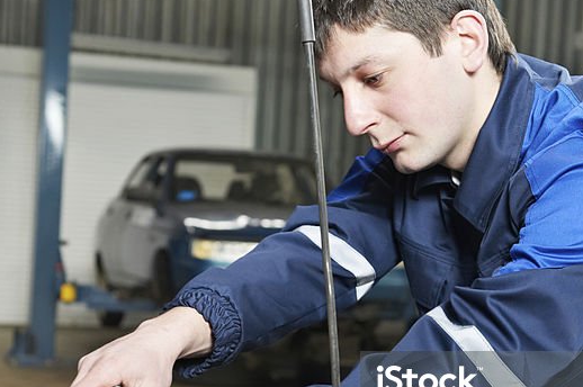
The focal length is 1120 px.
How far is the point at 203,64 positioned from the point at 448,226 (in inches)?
381

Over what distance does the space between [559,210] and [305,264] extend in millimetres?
431

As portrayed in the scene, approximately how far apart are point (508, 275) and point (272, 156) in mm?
7166

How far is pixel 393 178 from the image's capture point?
1.65 metres

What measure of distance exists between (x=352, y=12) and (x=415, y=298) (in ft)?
1.83

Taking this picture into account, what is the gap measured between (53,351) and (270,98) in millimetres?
4118

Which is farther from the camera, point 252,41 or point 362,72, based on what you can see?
point 252,41

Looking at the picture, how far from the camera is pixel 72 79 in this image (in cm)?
1058

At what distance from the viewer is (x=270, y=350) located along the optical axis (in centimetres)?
789

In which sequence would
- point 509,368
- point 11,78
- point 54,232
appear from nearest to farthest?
point 509,368 < point 54,232 < point 11,78

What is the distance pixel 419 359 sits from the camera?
1.15 meters

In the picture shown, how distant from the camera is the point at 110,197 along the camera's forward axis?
10.7m

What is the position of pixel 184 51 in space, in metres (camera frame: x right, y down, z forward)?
(-1.03, -1.36, 10.80)

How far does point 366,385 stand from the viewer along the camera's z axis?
1.14 metres

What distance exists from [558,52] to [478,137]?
11244 millimetres

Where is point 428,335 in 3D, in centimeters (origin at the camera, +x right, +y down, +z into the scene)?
(14, 15, 117)

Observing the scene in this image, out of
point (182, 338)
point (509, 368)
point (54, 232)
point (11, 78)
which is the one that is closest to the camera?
point (509, 368)

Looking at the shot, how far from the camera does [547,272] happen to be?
3.81 ft

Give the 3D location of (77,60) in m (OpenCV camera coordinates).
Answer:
(-2.02, -1.26, 10.57)

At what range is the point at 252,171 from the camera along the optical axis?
8188 millimetres

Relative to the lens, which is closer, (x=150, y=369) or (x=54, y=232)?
(x=150, y=369)

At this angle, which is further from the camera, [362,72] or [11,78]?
[11,78]

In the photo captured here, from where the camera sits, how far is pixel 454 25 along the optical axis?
132 cm
